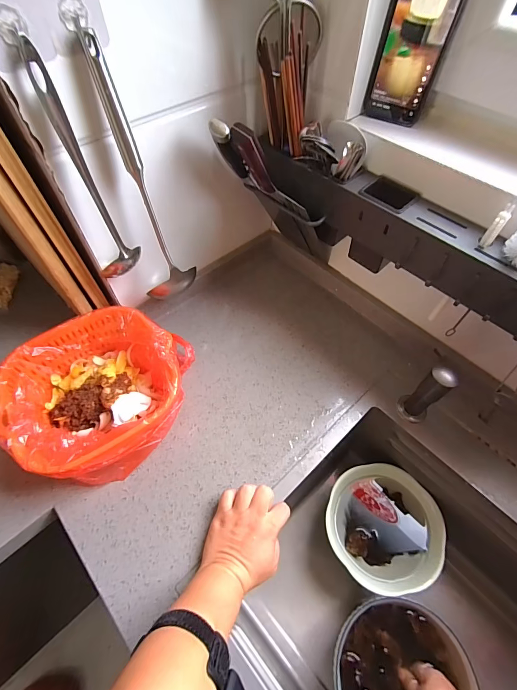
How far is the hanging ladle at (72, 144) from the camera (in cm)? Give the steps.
Opposite edges: (24, 34), (116, 277)
True size ~ 30.8 cm
Apparent size = sqrt((116 - 24)**2 + (277 - 34)**2) = 260 px
Focal length ~ 340 px
Depth = focal length * true size / apparent size = 340 * 30.8 / 260 = 40.3 cm
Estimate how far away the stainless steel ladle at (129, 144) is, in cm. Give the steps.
Opposite edges: (89, 27), (163, 298)
True size ~ 37.4 cm
Apparent size = sqrt((163 - 89)**2 + (298 - 27)**2) = 281 px
Depth = focal length * true size / apparent size = 340 * 37.4 / 281 = 45.3 cm
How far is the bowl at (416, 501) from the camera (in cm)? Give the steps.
Opposite edges: (385, 463), (385, 596)
True size ~ 22.9 cm
Apparent size = 596 - 463 = 133 px
Depth = focal length * true size / apparent size = 340 * 22.9 / 133 = 58.5 cm
